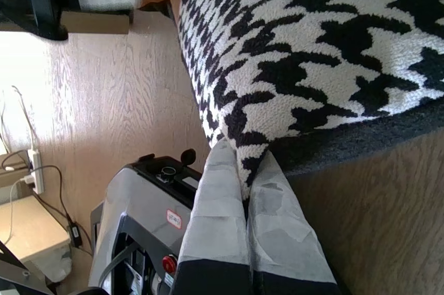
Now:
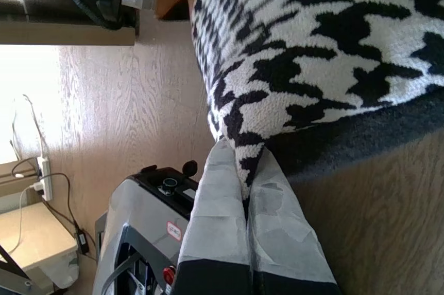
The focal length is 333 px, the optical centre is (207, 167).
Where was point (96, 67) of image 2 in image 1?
[88, 56]
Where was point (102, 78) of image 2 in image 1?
[94, 68]
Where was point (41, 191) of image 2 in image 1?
[32, 184]
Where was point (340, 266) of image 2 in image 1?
[337, 253]
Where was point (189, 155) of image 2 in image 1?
[186, 144]
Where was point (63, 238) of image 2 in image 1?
[55, 232]
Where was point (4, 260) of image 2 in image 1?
[0, 250]
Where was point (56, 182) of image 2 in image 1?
[47, 175]
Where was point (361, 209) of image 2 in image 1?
[358, 196]
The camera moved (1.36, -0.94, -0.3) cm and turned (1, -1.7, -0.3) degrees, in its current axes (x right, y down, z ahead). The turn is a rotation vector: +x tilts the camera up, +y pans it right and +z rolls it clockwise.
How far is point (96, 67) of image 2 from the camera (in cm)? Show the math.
Same point in image 1: (88, 56)
Lens distortion: small
Corrected for the turn = (88, 56) rotated by (-1, 1.7, 0.3) degrees = (100, 63)
Parallax in x = 100 - 96 = 4 px, too small to triangulate
Estimated depth ≈ 103.7 cm
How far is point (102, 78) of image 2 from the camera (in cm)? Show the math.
Same point in image 1: (94, 68)
Lens distortion: small
Corrected for the turn = (94, 68) rotated by (-1, 1.7, 0.3) degrees = (106, 75)
Parallax in x = 106 - 102 = 4 px, too small to triangulate
Estimated depth ≈ 102.3 cm
